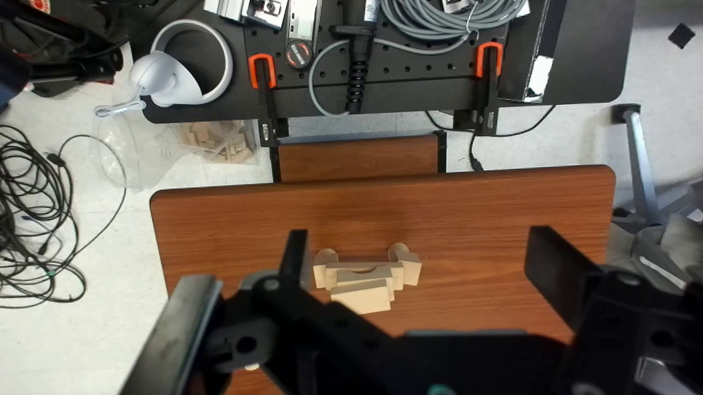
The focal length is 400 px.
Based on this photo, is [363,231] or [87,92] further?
[87,92]

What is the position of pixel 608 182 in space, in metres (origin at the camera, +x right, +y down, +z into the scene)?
(0.327, -0.021, 0.514)

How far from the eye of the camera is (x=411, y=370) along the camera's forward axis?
0.242 ft

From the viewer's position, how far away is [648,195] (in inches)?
43.36

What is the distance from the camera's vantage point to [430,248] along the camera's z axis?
0.541 meters

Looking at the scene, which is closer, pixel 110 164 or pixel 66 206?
pixel 110 164

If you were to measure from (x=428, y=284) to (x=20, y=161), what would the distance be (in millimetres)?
1425

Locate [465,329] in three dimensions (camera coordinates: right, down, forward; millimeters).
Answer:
(162, 187, 576)

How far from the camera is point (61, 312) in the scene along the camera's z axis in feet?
4.982

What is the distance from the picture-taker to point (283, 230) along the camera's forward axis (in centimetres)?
53.4

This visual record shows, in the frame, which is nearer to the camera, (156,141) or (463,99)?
(463,99)

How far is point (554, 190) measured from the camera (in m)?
0.516

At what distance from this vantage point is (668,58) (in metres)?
1.127

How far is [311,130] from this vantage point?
4.051ft

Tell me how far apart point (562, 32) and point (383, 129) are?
0.774 metres

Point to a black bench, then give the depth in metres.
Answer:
(417, 82), 0.485 metres

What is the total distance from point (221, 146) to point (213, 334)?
1.146 metres

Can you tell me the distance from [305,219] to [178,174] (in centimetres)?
88.9
